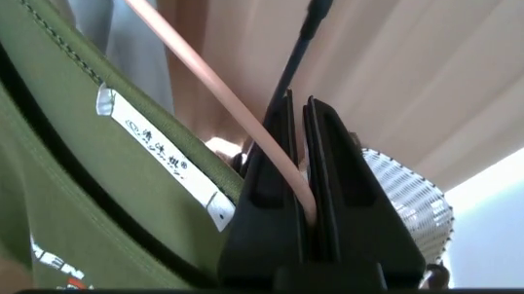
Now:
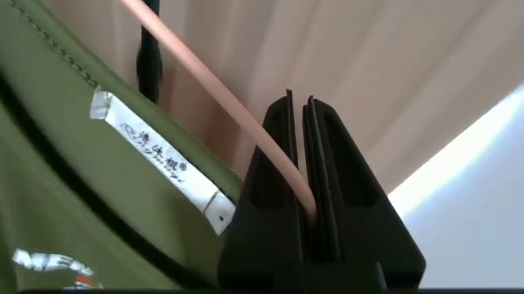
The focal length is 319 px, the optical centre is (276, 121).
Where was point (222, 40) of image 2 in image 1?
out of view
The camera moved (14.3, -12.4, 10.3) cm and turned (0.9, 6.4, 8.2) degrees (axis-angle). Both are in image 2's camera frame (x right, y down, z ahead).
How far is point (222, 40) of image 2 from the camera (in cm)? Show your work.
Same point in image 1: out of view, so can't triangulate
Estimated depth ≈ 61.8 cm
